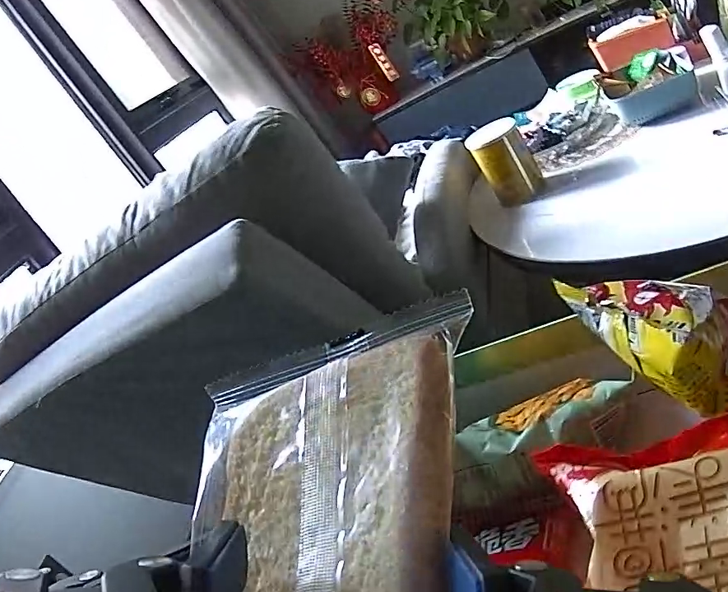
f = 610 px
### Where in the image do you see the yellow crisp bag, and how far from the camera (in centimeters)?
(686, 346), 19 cm

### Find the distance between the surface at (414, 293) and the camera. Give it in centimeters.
72 cm

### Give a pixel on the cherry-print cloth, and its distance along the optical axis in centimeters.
Not in this picture

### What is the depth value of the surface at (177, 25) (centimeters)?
205 cm

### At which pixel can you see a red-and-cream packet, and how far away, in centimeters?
(694, 527), 18 cm

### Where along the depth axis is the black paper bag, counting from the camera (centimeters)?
Not found

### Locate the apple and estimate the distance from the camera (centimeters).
Not in this picture

